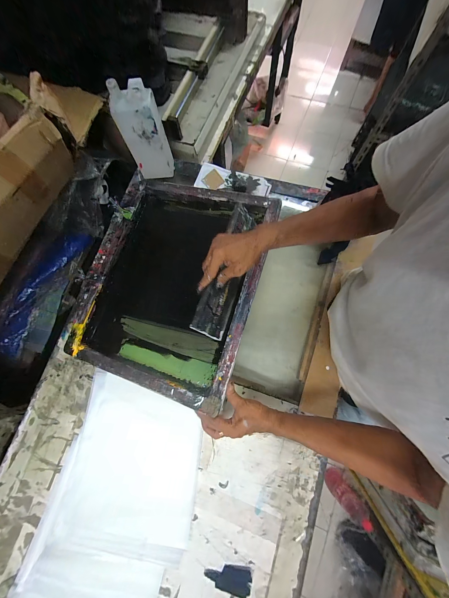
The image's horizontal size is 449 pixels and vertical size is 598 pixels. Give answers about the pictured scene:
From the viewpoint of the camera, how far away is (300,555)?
0.414 metres

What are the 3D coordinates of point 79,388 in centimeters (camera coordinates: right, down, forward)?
(-36.3, 22.6, 50.6)

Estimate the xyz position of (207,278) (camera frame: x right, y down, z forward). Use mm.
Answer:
(-32, -36, 383)

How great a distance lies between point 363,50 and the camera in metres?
1.443

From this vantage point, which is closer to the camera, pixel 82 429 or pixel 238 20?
pixel 82 429

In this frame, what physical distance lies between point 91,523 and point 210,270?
23.12 inches

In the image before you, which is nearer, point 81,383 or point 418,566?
point 81,383

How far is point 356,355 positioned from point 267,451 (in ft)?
1.064

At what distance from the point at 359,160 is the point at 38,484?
176.4 centimetres

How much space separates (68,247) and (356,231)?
0.843m

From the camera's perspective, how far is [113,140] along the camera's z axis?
677mm

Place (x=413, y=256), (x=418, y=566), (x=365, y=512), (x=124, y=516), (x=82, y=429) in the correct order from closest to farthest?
(x=413, y=256) → (x=124, y=516) → (x=82, y=429) → (x=418, y=566) → (x=365, y=512)

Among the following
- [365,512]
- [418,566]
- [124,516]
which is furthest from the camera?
[365,512]

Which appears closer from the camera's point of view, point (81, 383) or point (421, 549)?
point (81, 383)

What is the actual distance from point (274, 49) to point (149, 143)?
3.398 ft

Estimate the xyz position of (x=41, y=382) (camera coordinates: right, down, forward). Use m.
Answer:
(-0.467, 0.214, 0.512)

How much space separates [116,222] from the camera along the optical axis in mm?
594

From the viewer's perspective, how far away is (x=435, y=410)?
0.596 ft

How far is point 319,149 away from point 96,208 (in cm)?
164.4

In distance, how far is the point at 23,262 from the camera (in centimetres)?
64.0

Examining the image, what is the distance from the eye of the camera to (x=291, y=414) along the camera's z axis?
0.405 m

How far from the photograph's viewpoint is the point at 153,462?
1.516 feet

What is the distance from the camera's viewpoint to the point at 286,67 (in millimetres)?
1202
